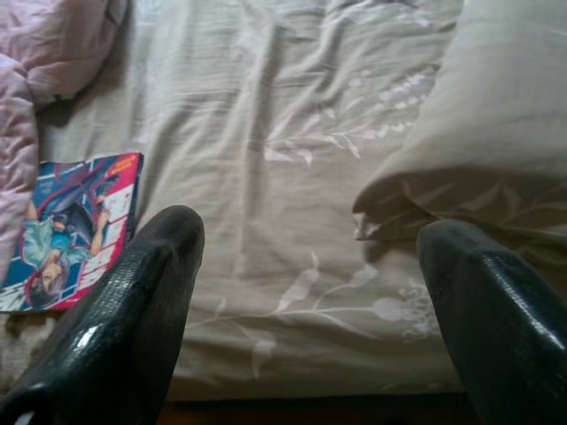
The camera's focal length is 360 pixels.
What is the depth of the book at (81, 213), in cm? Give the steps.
Actual size ≈ 20.7 cm
Endpoints: (50, 309), (100, 158)
Apparent size = √((100 - 50)² + (309 - 158)²) = 159 px
Distance from the camera = focal length × actual size / apparent size = 360 × 20.7 / 159 = 46.9 cm
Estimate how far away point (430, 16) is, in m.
0.500
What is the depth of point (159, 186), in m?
0.462
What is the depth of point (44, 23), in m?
0.530
